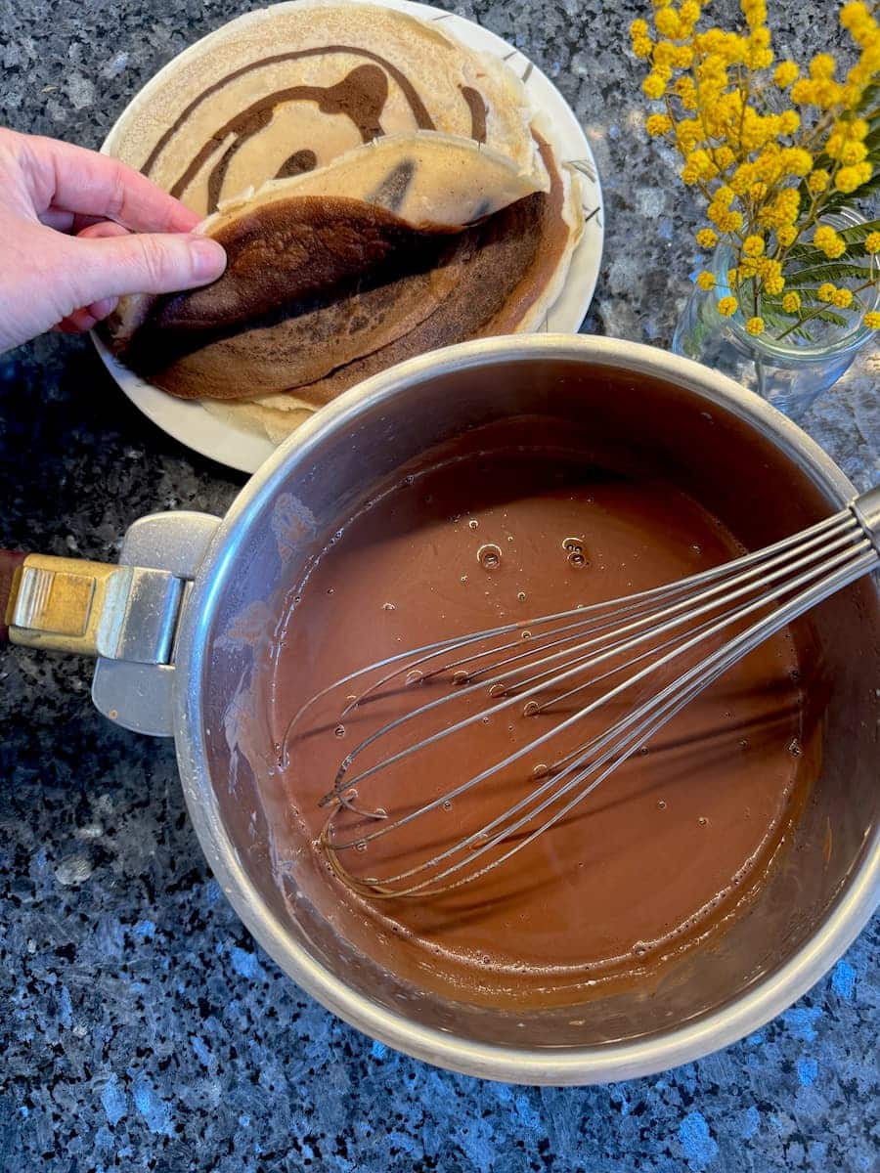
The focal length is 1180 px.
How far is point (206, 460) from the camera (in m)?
0.504
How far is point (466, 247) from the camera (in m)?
0.482
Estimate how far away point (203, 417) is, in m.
0.490
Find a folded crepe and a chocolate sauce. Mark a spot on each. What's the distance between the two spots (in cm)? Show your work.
Folded crepe: at (359, 275), depth ≈ 48.1 cm
Chocolate sauce: at (614, 837), depth ≈ 45.3 cm
Offset across the image ≈ 24.5 cm
Depth offset = 48.1 − 45.3 = 2.8 cm
Distance = √(offset across the image² + depth offset²) = √(24.5² + 2.8²) = 24.7 cm
